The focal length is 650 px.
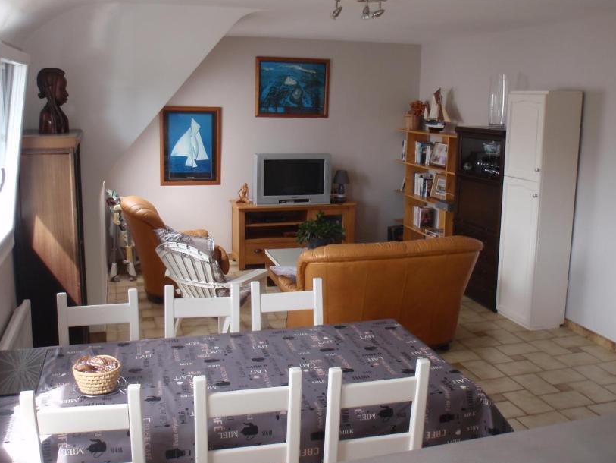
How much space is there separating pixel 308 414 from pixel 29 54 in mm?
3134

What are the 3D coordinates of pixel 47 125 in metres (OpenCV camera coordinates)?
(-1.52, -0.62, 3.73)

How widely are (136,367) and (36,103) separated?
236 cm

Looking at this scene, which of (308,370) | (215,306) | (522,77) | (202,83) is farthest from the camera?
(202,83)

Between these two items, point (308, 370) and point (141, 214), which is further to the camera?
point (141, 214)

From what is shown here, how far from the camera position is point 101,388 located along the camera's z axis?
7.35 feet

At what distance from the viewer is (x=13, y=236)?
3.46m

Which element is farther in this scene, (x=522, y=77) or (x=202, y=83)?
(x=202, y=83)

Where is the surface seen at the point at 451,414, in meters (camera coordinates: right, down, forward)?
(0.51, 0.66, 2.36)

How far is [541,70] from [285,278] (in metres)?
2.72

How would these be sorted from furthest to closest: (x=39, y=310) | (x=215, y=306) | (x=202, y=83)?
(x=202, y=83)
(x=39, y=310)
(x=215, y=306)

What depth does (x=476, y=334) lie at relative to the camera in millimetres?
5103

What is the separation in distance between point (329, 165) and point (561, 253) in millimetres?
2729

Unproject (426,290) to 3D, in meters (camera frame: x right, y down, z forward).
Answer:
(0.78, 0.39, 4.34)

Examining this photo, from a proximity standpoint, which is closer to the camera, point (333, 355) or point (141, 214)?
point (333, 355)

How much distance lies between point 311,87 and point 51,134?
12.7 ft

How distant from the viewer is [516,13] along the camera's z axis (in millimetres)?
4540

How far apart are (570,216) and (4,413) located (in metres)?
4.33

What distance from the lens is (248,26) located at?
5.76 meters

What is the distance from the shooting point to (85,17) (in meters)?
4.16

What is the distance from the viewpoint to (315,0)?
399cm

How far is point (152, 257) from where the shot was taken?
17.8ft

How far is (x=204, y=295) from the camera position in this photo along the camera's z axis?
4714 millimetres
